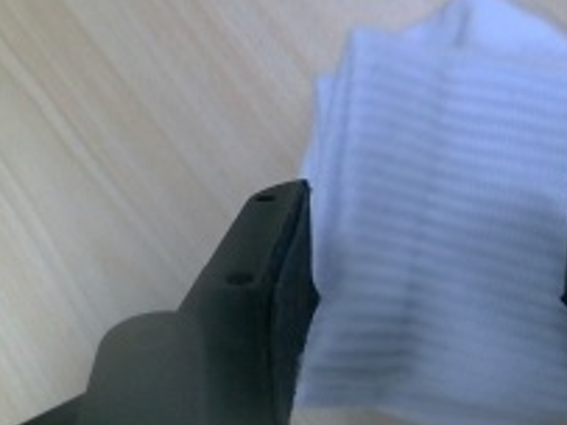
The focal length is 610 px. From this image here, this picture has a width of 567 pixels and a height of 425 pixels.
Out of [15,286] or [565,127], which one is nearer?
[565,127]

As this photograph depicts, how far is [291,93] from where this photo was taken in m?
0.174

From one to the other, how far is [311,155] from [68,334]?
0.090 m

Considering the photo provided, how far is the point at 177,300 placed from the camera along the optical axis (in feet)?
0.593

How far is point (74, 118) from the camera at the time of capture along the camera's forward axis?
0.197 m

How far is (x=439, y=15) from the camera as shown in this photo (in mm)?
160

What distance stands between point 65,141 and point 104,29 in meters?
0.036

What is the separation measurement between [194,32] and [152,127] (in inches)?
1.22

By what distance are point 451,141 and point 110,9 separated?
0.117m

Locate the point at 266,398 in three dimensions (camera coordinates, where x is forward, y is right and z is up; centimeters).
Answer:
(7.7, -0.2, -2.3)

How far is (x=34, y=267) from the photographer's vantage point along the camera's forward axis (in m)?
0.197

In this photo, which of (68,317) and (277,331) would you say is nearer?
(277,331)

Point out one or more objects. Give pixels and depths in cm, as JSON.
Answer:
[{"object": "folded white ribbed cloth", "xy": [473, 152], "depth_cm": 14.1}]

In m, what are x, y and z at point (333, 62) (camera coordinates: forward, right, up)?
(0.171, 0.015, 0.042)

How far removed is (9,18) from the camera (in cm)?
20.8

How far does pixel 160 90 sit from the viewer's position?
7.41 inches

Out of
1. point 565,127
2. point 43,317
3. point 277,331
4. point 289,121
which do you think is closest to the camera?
point 277,331

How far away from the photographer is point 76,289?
0.192 m
